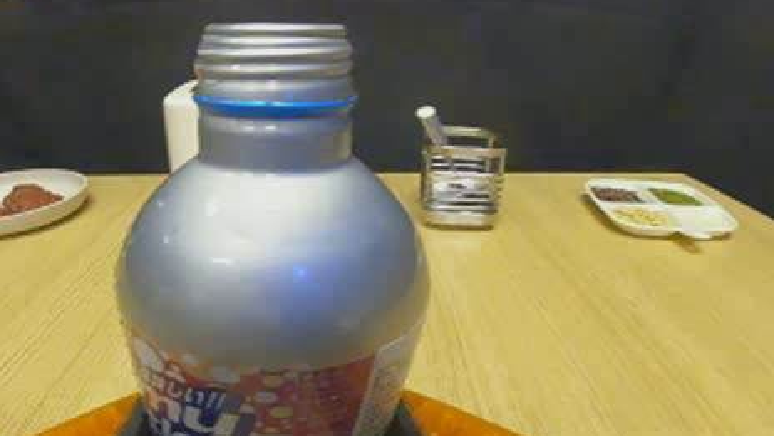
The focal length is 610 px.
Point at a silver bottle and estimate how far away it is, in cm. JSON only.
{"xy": [273, 259], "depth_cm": 9.5}
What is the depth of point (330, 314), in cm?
9.6
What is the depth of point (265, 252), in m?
0.095
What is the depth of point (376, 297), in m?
0.100
